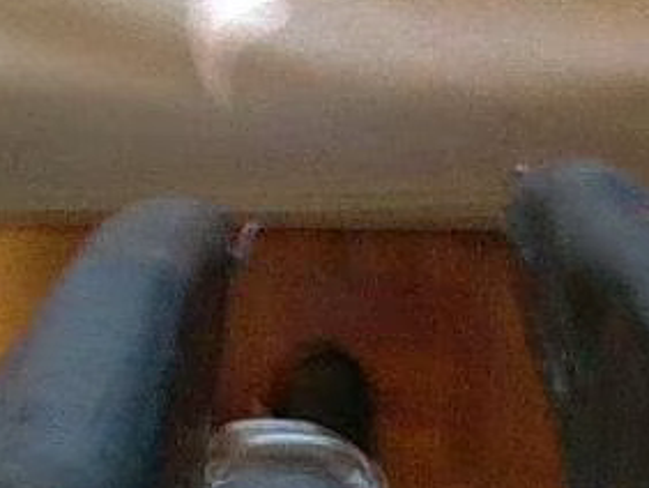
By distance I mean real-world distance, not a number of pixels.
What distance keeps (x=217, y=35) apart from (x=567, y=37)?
0.09 metres

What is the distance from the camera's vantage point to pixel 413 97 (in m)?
0.24

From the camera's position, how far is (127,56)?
0.783 feet

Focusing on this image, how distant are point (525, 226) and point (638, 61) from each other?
0.14m

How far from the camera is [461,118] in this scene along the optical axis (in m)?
0.24

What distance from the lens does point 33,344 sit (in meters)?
0.07

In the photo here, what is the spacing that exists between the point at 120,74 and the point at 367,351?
438 millimetres

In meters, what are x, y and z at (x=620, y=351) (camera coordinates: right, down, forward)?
(0.023, 0.008, 0.069)

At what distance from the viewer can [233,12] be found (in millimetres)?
229

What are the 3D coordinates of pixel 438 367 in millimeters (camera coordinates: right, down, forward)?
(81, 89, 647)

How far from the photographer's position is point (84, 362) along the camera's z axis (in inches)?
2.47

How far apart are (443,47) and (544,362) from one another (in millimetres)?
151

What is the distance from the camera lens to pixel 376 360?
2.146 feet

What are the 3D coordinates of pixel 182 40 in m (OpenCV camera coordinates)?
(-0.036, -0.051, 0.234)

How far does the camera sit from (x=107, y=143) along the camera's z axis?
270mm

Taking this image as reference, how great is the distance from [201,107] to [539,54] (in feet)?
0.29

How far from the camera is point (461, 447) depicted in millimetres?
643

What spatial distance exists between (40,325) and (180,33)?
17.7cm
